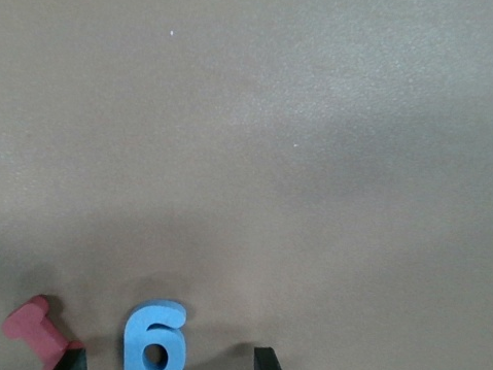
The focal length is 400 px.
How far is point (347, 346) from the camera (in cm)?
16.1
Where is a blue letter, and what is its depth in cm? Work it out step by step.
Location: (154, 323)
Edge pixels: (125, 343), (184, 343)
Span in pixels = 184 - 125 = 59 px
True span ≈ 2.3 cm
Distance from the camera = focal length * true span / span in pixels = 400 * 2.3 / 59 = 15.6 cm
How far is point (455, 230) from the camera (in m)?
0.156
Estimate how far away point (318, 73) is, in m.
0.148
